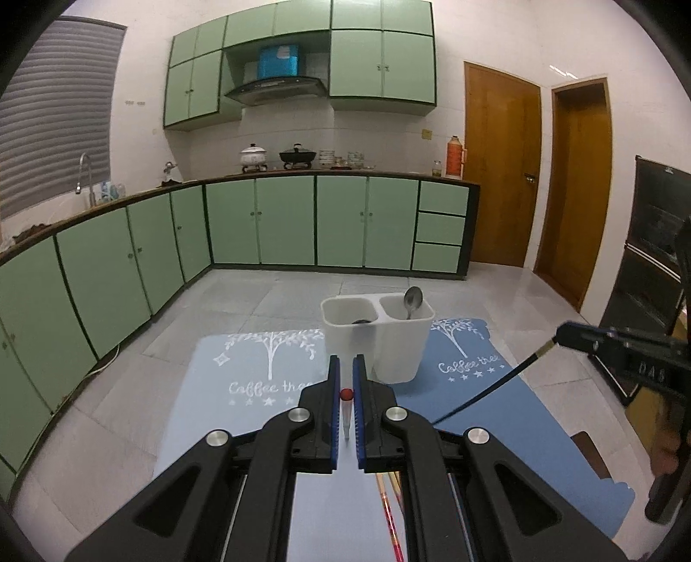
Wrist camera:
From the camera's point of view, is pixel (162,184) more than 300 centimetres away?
no

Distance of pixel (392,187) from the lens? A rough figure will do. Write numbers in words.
one hundred seventy-four centimetres

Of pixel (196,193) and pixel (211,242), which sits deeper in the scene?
pixel (211,242)

